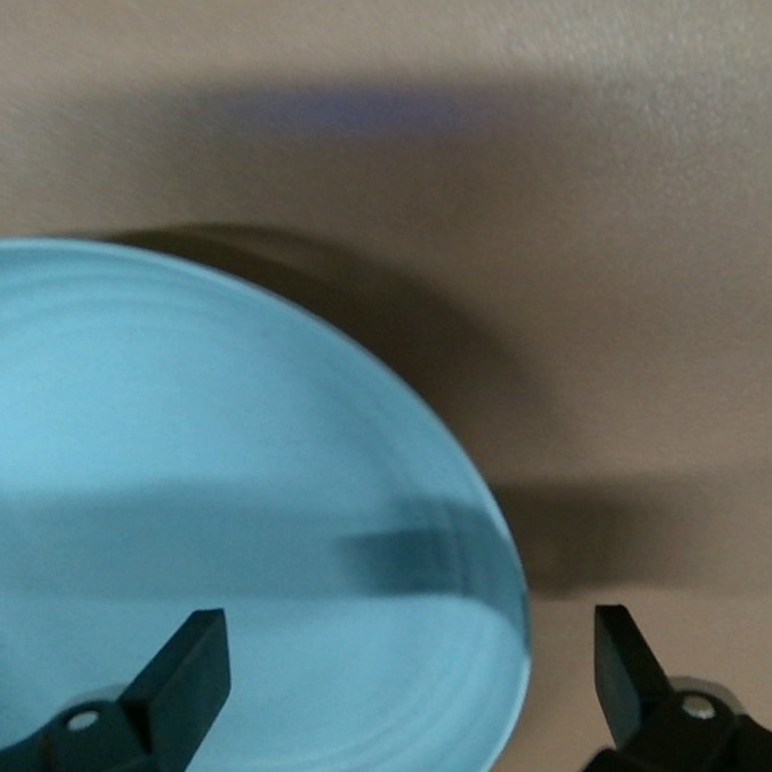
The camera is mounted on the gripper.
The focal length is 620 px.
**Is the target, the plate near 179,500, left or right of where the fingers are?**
left

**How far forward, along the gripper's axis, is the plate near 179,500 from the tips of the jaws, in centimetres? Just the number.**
0.6

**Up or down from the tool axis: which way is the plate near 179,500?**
up

